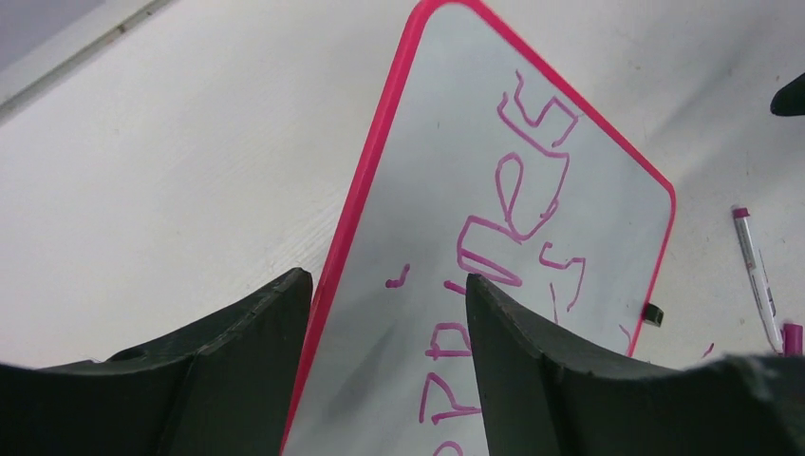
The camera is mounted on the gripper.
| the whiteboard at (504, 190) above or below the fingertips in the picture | above |
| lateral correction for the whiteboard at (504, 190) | right |
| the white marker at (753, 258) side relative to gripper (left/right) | right |
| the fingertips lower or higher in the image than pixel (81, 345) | higher |
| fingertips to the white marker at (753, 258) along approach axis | 127 millimeters |
